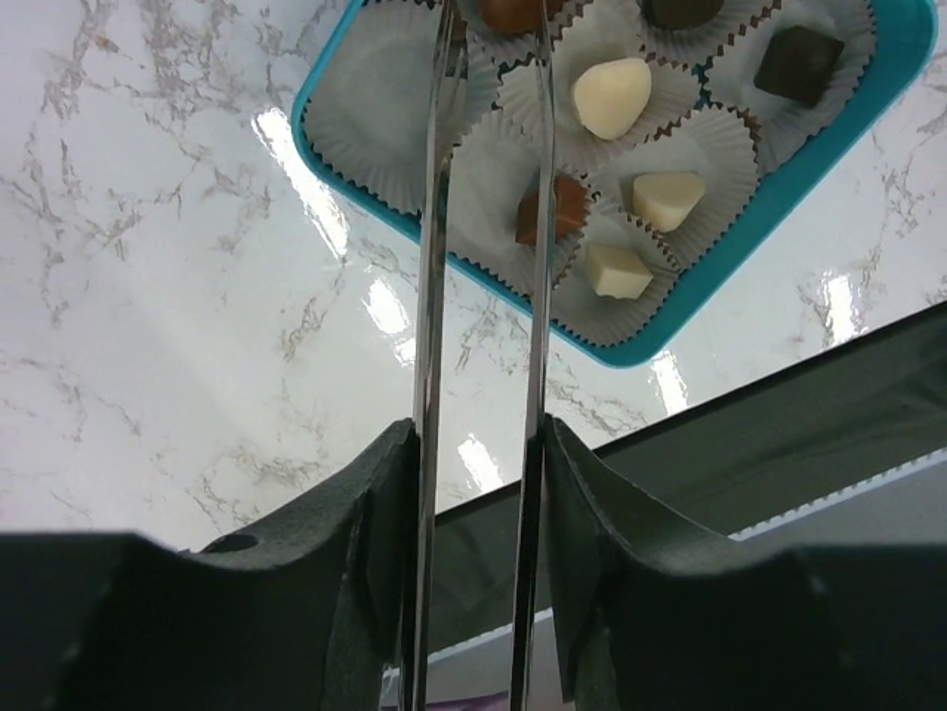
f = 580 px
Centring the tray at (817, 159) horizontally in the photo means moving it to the left.
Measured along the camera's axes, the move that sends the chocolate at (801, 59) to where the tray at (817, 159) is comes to 0.3 centimeters right, 4.5 centimeters down and 0.6 centimeters back.
